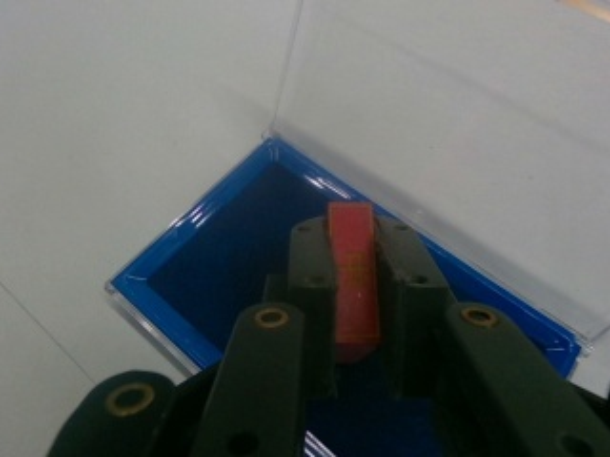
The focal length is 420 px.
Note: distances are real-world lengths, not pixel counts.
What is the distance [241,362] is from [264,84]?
16.9 centimetres

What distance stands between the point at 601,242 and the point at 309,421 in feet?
0.448

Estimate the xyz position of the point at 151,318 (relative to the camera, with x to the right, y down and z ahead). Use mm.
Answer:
(-49, 29, 134)

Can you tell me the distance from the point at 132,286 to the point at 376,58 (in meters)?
0.161

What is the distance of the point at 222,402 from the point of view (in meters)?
0.053

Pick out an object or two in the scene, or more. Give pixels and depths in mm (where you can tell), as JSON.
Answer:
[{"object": "clear lid", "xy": [490, 143]}, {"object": "blue box", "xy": [206, 256], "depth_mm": 144}]

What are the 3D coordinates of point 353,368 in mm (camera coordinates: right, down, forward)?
(15, 42, 123)

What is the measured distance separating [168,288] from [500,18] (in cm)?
22.6

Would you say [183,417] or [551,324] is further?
[551,324]

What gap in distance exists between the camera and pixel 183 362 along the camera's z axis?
0.129m

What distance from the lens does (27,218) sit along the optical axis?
0.168 meters

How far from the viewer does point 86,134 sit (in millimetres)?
188

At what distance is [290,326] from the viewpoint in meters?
0.070

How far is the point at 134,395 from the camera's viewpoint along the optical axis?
2.31 inches

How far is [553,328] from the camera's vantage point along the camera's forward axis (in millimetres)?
129

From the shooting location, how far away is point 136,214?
169 mm

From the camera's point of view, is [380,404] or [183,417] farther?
[380,404]

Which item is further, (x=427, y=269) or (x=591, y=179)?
(x=591, y=179)
